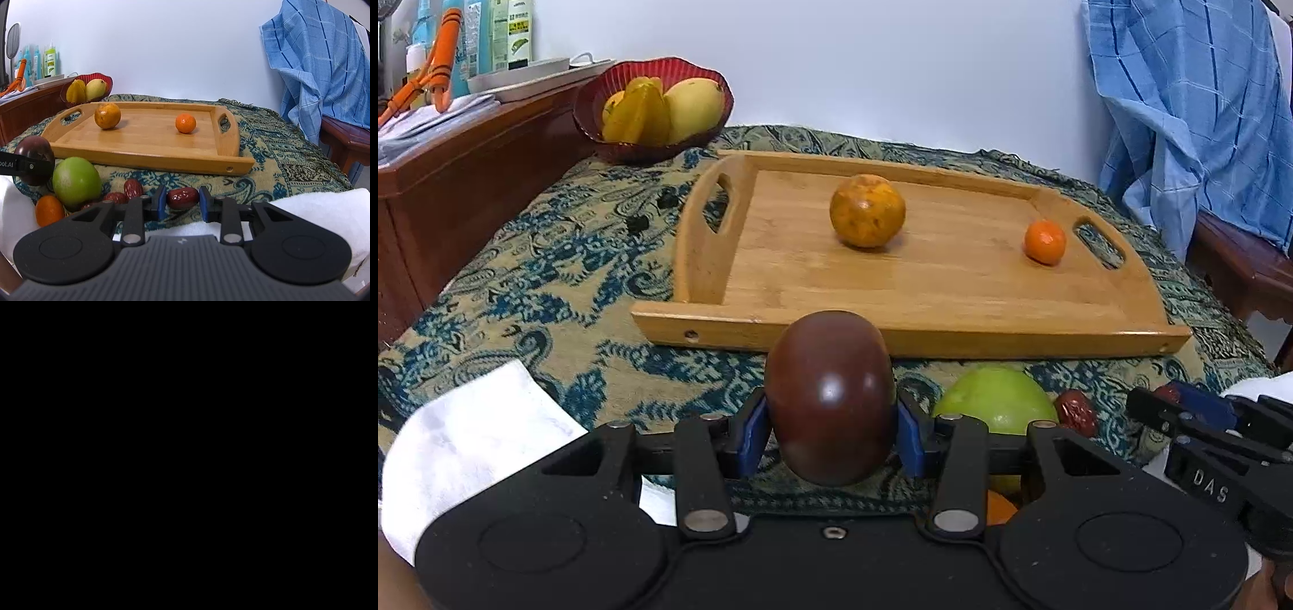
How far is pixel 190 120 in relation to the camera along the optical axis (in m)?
0.30

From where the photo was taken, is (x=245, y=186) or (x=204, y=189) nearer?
(x=204, y=189)

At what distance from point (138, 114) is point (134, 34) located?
0.52 meters

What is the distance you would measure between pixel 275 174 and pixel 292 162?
0.06m

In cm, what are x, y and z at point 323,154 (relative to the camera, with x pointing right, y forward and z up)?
(32.9, 30.5, -1.6)

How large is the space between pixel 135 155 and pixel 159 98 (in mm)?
374

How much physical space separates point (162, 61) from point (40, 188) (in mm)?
688

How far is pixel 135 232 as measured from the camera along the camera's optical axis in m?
0.06

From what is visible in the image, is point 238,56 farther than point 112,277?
Yes

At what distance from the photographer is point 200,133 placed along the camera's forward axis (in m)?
0.31

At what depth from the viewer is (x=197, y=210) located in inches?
6.88

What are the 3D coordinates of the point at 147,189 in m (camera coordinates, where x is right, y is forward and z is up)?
(-0.042, 0.196, -0.049)

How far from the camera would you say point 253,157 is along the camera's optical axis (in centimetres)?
26.2

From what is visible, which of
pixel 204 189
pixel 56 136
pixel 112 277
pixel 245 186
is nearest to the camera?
pixel 112 277

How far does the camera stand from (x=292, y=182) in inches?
8.16

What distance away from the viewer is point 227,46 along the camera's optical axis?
2.088ft

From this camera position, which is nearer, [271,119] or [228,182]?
[228,182]

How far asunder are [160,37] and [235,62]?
348 millimetres

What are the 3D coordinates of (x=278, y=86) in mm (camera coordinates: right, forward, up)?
(448, 690, 289)

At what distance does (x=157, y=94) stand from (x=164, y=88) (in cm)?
4.6

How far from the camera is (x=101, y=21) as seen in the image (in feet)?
1.98

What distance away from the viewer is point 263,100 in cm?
72.9

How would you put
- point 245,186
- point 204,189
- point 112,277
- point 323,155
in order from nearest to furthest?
point 112,277 < point 204,189 < point 245,186 < point 323,155
